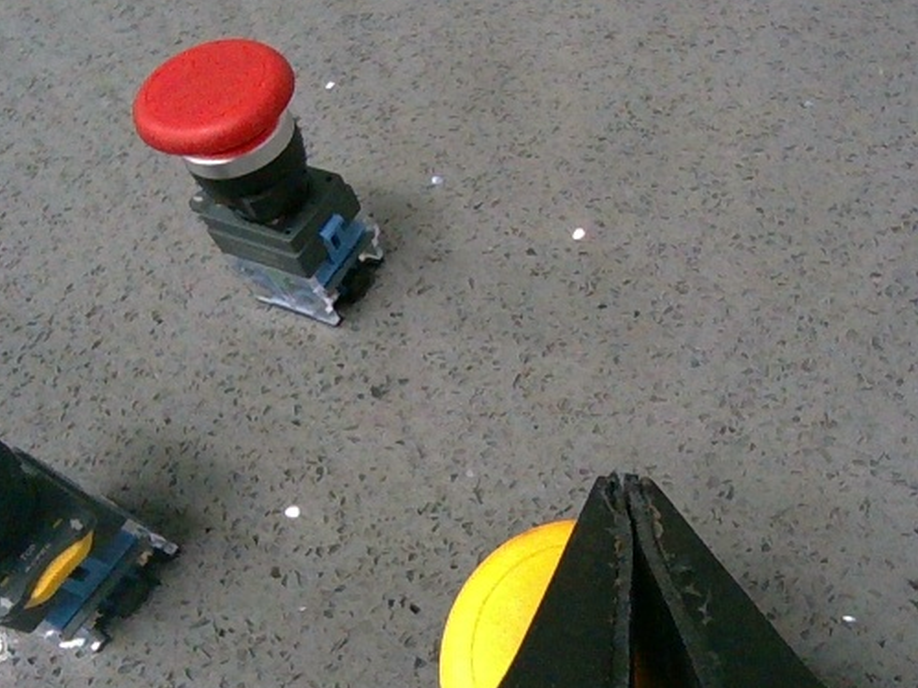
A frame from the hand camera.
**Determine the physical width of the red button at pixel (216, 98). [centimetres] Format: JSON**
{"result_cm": 3.8}

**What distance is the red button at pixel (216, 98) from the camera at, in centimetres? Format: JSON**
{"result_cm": 17.3}

